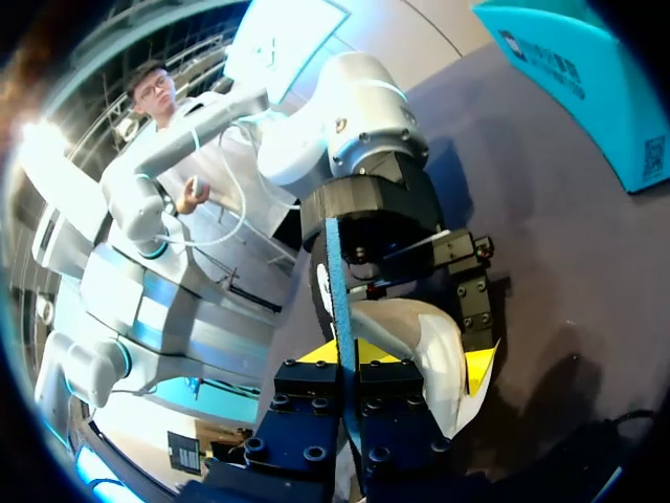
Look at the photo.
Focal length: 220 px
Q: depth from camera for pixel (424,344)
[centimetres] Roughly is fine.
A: 10 cm.
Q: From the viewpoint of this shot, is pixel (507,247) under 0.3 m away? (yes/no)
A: Yes.
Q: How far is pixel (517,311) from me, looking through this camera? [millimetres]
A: Looks like 137 mm.
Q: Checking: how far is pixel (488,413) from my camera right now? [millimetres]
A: Around 115 mm.
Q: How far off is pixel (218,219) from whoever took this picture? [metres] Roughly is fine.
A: Roughly 1.94 m.
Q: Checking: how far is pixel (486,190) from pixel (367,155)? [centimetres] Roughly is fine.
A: ~15 cm
